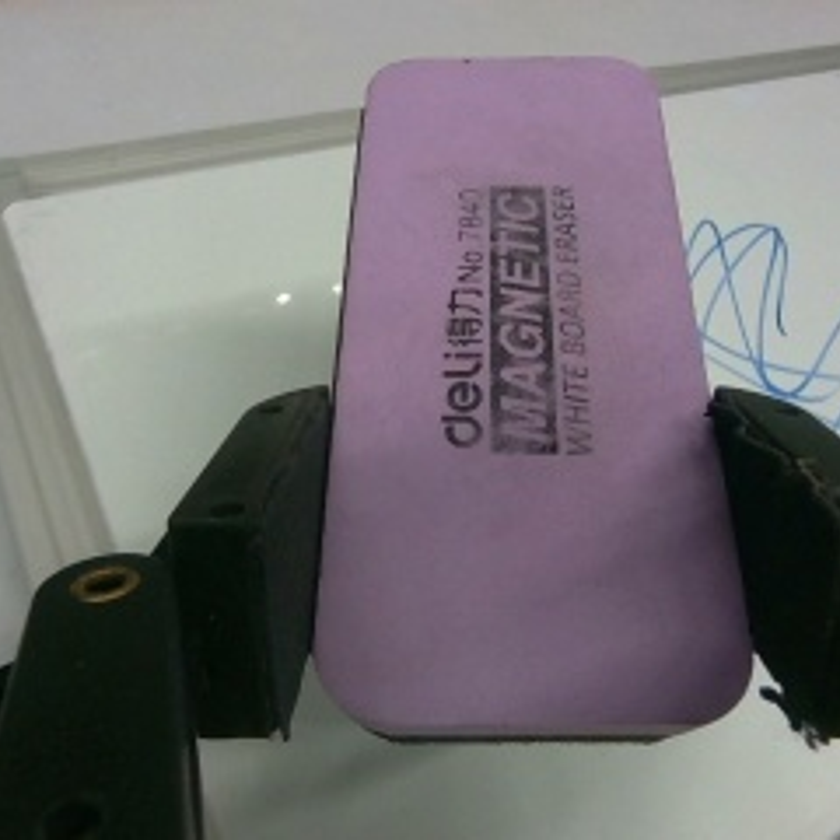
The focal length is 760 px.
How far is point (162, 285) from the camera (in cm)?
20.2
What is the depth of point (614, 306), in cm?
9.6
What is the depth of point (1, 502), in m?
0.169
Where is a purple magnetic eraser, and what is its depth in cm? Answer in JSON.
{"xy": [533, 617], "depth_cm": 8.2}
